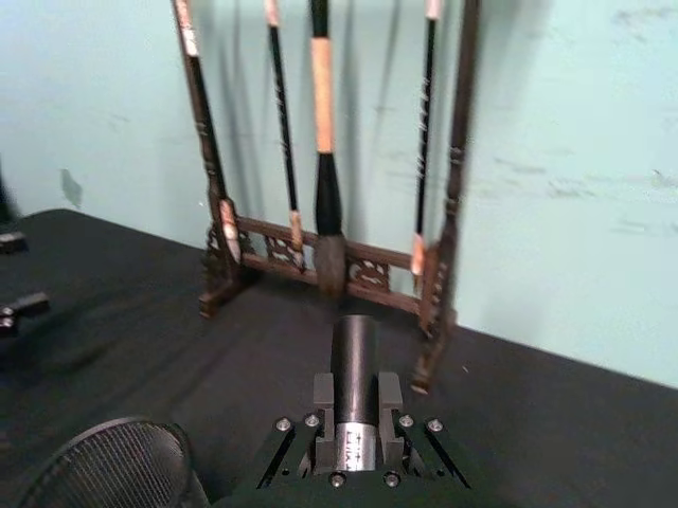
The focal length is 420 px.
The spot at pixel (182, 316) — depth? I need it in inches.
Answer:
Roughly 19 inches from the viewpoint.
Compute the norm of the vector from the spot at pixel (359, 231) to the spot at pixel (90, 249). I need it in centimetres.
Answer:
About 44 centimetres apart.
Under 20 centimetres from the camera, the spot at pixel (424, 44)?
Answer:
nope
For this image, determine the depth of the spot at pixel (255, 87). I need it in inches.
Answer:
Roughly 17 inches from the viewpoint.
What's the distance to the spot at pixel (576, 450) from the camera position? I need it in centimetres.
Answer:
It's about 31 centimetres away.
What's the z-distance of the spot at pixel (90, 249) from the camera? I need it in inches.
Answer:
Maybe 25 inches.
